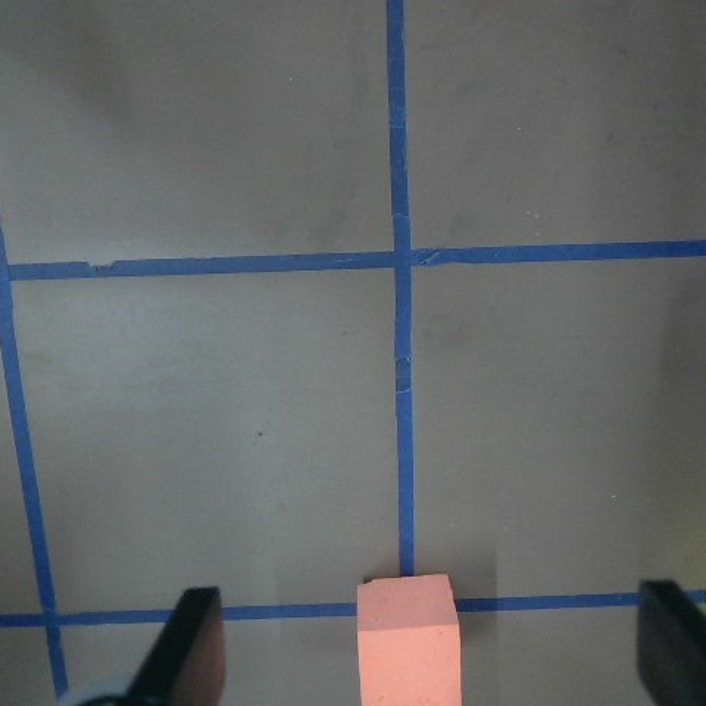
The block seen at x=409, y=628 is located 0.269 m from the end effector's fingertips.
